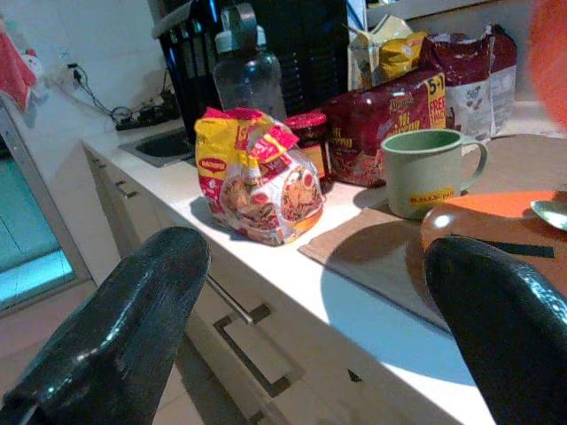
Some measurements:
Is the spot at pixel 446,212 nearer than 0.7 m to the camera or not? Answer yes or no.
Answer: yes
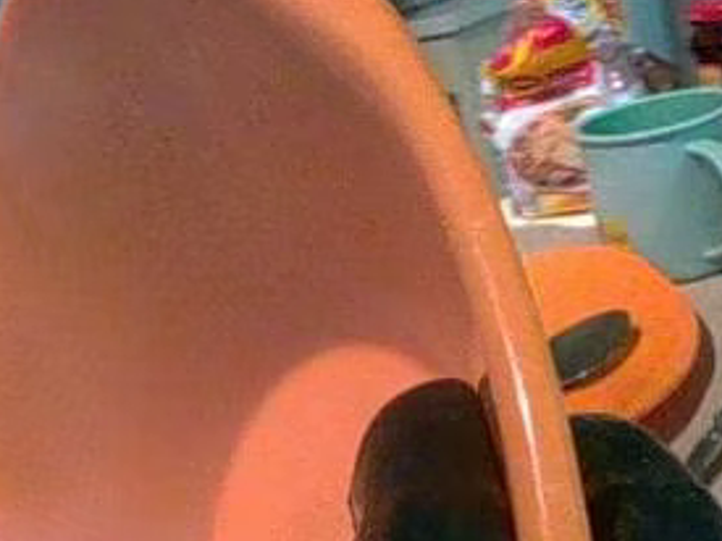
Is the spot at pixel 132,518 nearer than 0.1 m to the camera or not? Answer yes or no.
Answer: no
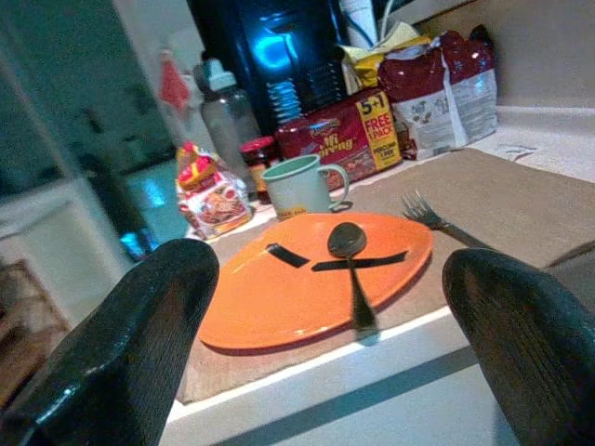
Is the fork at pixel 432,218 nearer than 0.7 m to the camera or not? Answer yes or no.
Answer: yes
